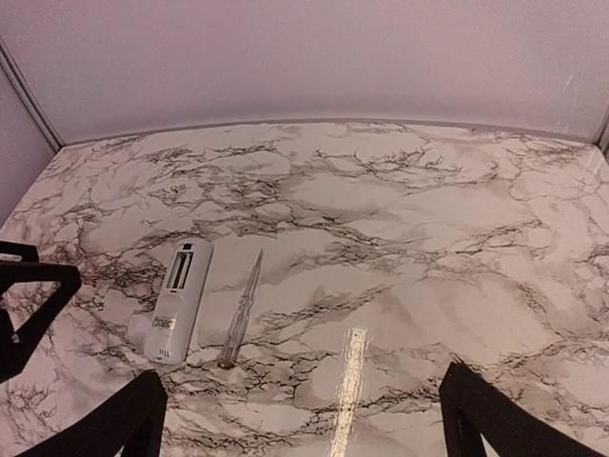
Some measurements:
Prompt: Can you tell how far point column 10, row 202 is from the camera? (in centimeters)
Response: 57 cm

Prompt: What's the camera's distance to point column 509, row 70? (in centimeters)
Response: 37 cm

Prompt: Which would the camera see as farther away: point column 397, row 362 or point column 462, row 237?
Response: point column 462, row 237

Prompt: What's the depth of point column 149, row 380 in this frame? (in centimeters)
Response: 8 cm

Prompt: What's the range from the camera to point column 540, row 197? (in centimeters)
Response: 33 cm

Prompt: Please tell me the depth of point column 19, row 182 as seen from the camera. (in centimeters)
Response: 59 cm

